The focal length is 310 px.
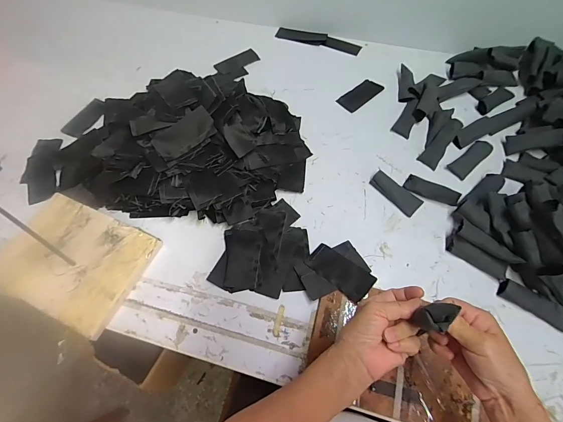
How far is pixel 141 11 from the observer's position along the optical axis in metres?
1.009

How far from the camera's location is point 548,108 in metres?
0.629

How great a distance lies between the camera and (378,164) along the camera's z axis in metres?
0.667

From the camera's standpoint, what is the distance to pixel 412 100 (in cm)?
72.4

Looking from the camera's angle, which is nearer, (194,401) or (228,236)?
(228,236)

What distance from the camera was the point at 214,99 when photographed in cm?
59.9

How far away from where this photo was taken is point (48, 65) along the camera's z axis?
89.9 centimetres

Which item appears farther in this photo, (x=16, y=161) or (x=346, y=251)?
(x=16, y=161)

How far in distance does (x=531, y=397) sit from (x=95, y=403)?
1.309 metres

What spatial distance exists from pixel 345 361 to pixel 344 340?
0.019 meters

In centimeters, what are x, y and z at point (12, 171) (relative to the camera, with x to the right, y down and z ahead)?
(-57.3, -8.4, 67.1)

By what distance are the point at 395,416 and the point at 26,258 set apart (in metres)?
0.668

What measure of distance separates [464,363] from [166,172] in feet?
1.713

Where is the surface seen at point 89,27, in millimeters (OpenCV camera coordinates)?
(-581, -556, 951)

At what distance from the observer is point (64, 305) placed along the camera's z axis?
0.521 meters

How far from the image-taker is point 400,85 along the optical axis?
0.762m

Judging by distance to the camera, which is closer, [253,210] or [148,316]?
[148,316]

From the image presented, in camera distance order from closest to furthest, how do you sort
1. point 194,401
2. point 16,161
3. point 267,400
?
point 267,400 → point 16,161 → point 194,401

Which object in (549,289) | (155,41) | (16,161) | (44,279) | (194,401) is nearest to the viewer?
(549,289)

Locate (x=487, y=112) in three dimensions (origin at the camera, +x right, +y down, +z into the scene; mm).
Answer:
(456, -218, 694)

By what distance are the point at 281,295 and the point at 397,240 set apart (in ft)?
0.769

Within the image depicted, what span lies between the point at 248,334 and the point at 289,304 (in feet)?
0.269

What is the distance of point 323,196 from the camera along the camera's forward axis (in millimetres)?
632
